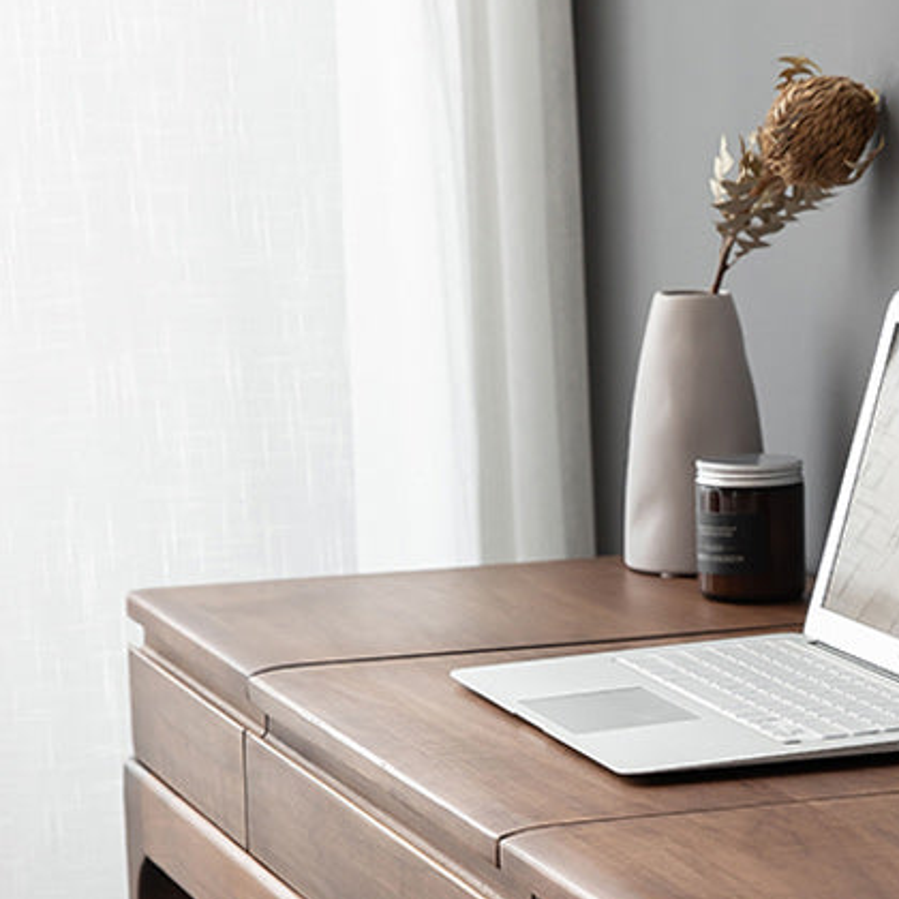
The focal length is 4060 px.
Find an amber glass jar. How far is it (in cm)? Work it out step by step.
Location: (750, 527)
Opposite edges: (748, 454), (754, 600)
Span in pixels = sqrt((754 - 748)^2 + (600 - 454)^2) = 146 px
Actual span: about 9.4 cm
Distance from the camera = focal length * actual span / span in pixels = 4060 * 9.4 / 146 = 261.4 cm
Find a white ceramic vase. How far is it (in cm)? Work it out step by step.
Location: (683, 422)
Opposite edges: (653, 570), (709, 294)
Span in pixels = sqrt((709 - 653)^2 + (570 - 294)^2) = 282 px
Actual span: about 19.0 cm
Distance from the camera = focal length * actual span / span in pixels = 4060 * 19.0 / 282 = 273.5 cm
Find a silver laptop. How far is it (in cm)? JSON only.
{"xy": [882, 568], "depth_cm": 242.1}
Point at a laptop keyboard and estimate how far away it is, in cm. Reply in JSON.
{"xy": [790, 690], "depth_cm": 232.8}
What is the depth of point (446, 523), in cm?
309.3
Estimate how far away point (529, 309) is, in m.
3.108
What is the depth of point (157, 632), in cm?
264.4
